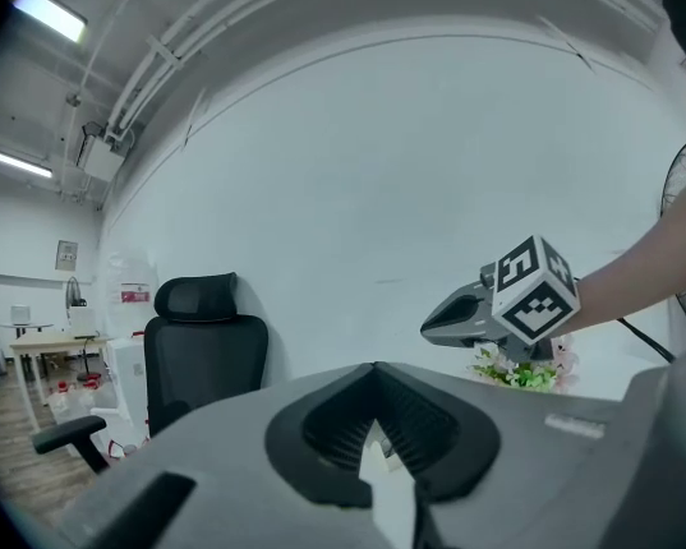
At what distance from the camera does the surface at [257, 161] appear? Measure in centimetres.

approx. 68.3 cm

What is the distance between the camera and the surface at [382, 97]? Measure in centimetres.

approx. 52.0 cm

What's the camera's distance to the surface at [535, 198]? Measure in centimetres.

approx. 34.7 cm

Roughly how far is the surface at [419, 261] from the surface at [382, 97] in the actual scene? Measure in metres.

approx. 0.594 m

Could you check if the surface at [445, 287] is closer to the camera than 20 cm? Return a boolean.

false

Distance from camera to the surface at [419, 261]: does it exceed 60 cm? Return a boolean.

false

